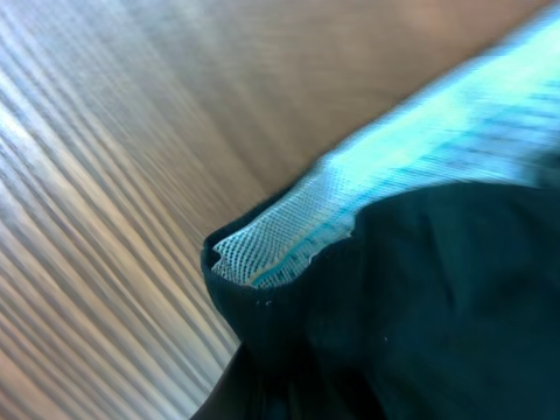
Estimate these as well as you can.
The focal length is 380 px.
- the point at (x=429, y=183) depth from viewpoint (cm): 16.1
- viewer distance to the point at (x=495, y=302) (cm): 18.4
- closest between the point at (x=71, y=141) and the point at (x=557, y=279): point at (x=71, y=141)
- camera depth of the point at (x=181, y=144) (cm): 14.6
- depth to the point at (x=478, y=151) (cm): 15.9
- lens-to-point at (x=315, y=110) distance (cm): 15.1
